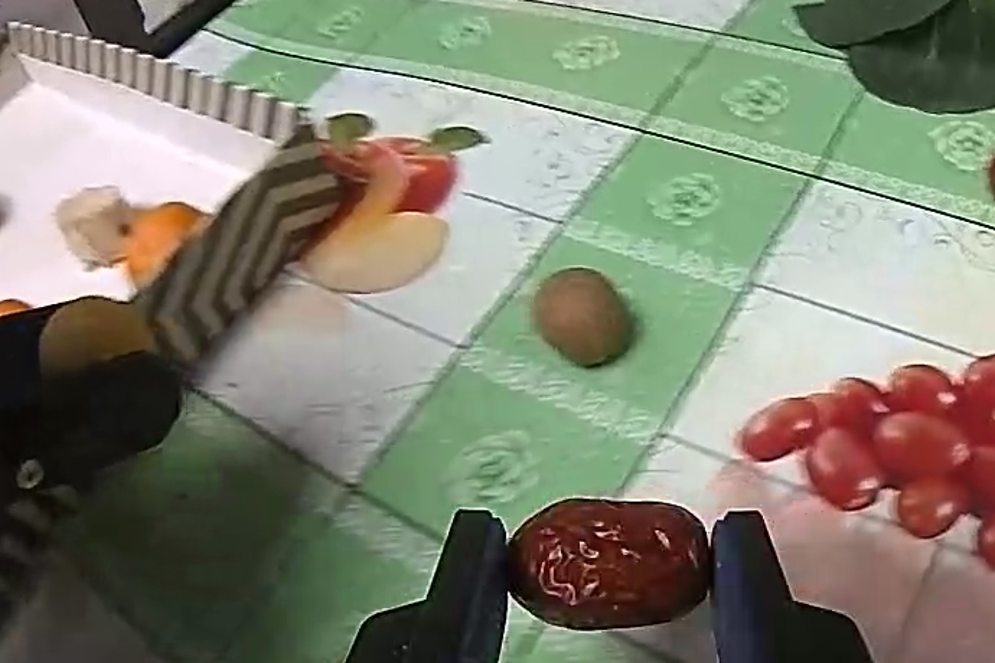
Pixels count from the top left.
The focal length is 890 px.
<question>With the wrinkled dark-red date as the destination, does the brown round fruit at pixel 581,314 travel closer to the camera or farther from the camera?
A: closer B: farther</question>
<answer>A</answer>
<question>Direction check: does moving the wrinkled dark-red date to the orange at pixel 173,224 mean going left or right in the image?
A: left B: right</question>
<answer>A</answer>
<question>Does the brown round fruit at pixel 581,314 have a width above 0.01 m?
A: Yes B: No</question>
<answer>A</answer>
<question>left or right: which way does the orange at pixel 173,224 go to reach the brown round fruit at pixel 581,314?
A: left B: right</question>
<answer>B</answer>
<question>To end up at the orange at pixel 173,224, does the wrinkled dark-red date have to move farther from the camera or closer to it?
A: closer B: farther</question>
<answer>B</answer>
<question>Judging by the image, which way, down or up, should the orange at pixel 173,224 go to reach the wrinkled dark-red date?
A: up B: down</question>
<answer>B</answer>
